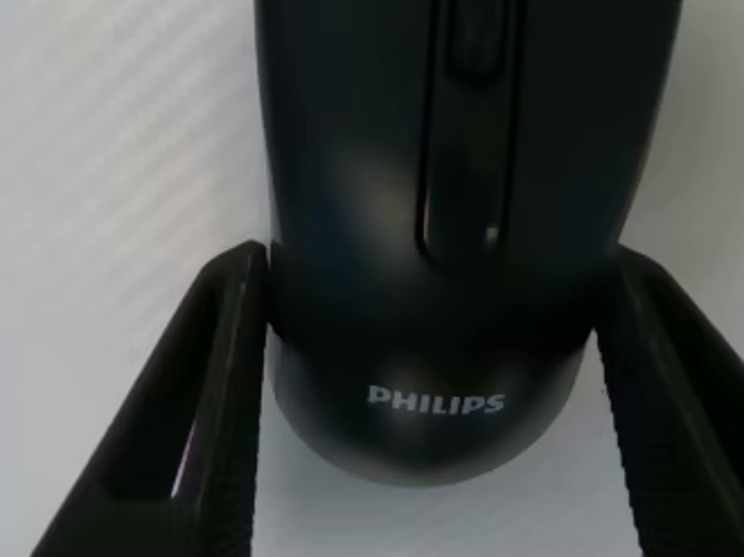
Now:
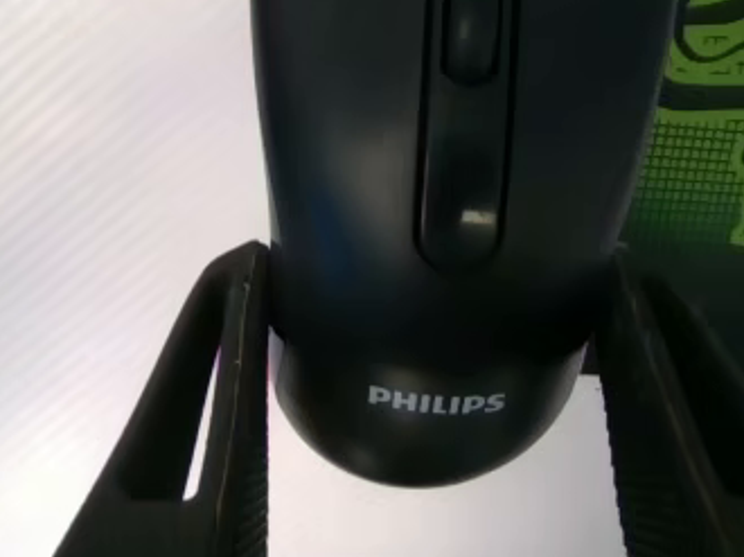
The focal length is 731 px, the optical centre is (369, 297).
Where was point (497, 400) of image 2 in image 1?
on the gripper
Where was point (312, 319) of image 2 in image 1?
on the gripper
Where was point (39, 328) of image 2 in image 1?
out of view
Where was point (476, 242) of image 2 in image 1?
moved
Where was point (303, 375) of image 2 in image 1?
on the gripper
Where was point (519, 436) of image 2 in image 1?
on the gripper
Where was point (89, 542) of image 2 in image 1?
on the gripper
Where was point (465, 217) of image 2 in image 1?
moved
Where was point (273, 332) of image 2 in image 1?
on the gripper
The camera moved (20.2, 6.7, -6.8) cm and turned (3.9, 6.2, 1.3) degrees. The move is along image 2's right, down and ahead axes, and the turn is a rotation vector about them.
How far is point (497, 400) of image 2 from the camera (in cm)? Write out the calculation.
Match in image 1: it moves with the camera, so can't triangulate
Depth by eye ≈ 10.9 cm
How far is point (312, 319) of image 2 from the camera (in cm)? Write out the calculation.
Match in image 1: it moves with the camera, so can't triangulate
Depth by eye ≈ 10.8 cm
